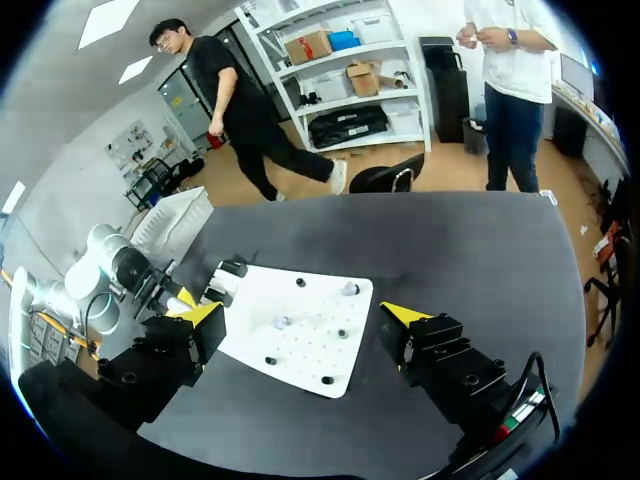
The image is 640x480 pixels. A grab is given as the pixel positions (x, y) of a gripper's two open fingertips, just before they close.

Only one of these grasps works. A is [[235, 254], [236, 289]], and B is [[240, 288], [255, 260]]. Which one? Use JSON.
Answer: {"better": "A", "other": "slips"}

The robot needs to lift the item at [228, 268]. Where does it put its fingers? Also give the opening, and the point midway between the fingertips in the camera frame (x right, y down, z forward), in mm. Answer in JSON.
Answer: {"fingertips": [[231, 281], [241, 261]], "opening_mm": 43, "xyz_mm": [-132, 69, 367]}

